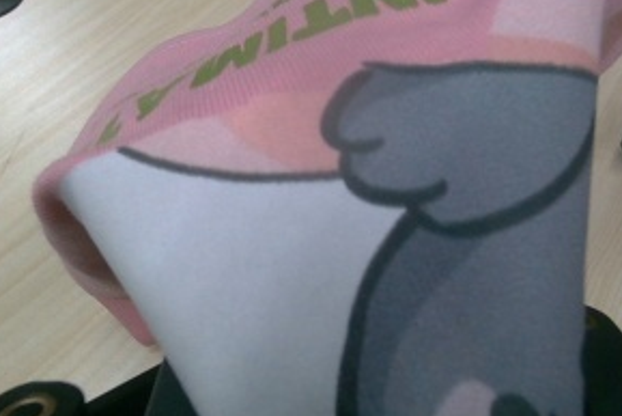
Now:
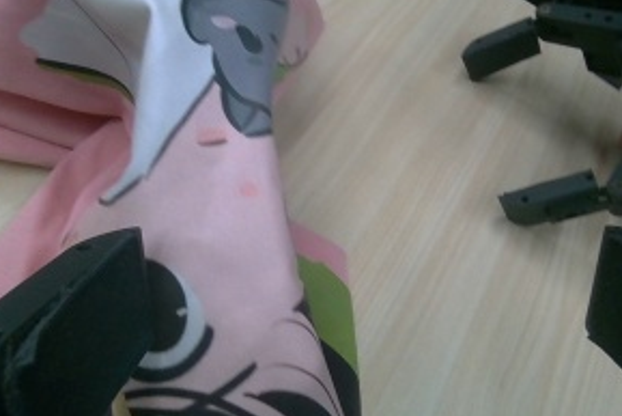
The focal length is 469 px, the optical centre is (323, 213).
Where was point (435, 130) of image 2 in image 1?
[596, 232]
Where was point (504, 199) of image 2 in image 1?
out of view
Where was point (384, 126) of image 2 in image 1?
hidden
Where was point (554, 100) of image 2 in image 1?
out of view
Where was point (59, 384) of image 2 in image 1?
on the gripper
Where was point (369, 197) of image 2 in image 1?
hidden
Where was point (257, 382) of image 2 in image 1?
out of view
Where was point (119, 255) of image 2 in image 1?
on the gripper
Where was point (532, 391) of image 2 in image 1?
out of view
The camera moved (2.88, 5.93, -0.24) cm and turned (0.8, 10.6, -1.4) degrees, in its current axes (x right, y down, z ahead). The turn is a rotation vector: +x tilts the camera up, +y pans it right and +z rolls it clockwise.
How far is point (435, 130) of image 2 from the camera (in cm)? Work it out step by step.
Match in image 1: (596, 232)
Lens distortion: small
Corrected for the turn = (596, 232) rotated by (-0.8, -10.6, 1.4) degrees = (490, 242)
Shift in y = 242 - 130 = 112 px
Pixels from centre = 242 - 213 = 29 px
Depth = (focal length * move down - pixels from centre * move ahead) / shift = (469 * 5.93 - 29 * (-0.24)) / 112 = (2781.17 - (-6.96)) / 112 = 2788.13 / 112 = 24.9 cm
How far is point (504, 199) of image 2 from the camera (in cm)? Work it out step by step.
Match in image 1: out of view, so can't triangulate
Depth by eye ~ 21.0 cm
